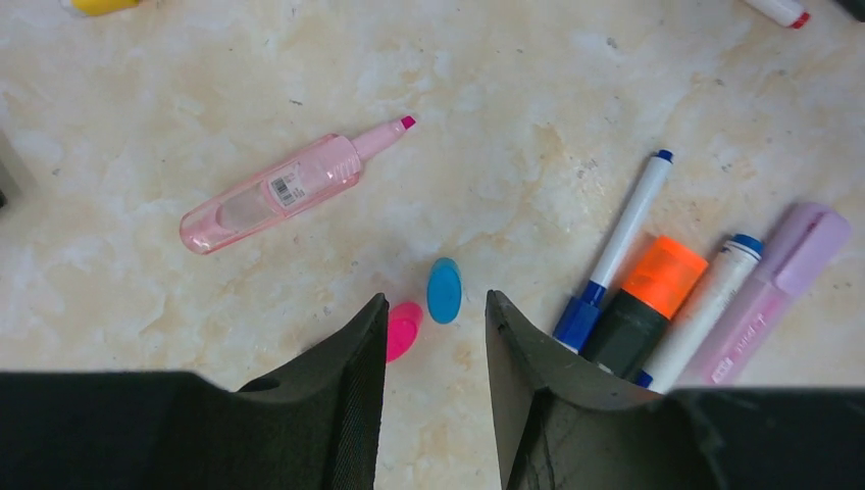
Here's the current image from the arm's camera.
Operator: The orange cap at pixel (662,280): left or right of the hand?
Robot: right
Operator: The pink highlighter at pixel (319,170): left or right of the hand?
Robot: left
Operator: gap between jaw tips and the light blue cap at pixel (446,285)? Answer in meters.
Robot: 0.043 meters
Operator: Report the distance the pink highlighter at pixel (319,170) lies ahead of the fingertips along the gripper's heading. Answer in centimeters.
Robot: 7.8 centimeters
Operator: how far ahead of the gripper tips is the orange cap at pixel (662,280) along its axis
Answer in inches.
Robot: 1.5 inches
